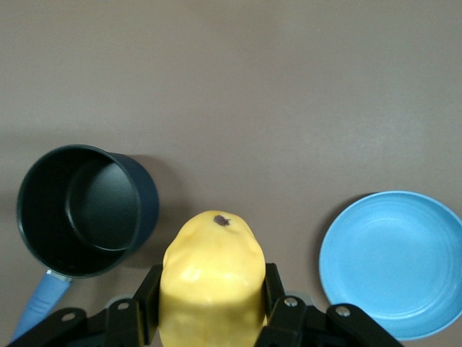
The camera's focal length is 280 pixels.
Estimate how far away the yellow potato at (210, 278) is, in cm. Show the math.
True size ≈ 4.7 cm
Opposite edges: (160, 278), (264, 278)
Size in the image = 264 - 160 = 104 px
Depth = focal length × true size / size in the image = 280 × 4.7 / 104 = 12.7 cm
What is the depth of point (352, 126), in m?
0.398
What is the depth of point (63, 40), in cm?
45.1
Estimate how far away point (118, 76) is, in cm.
44.0
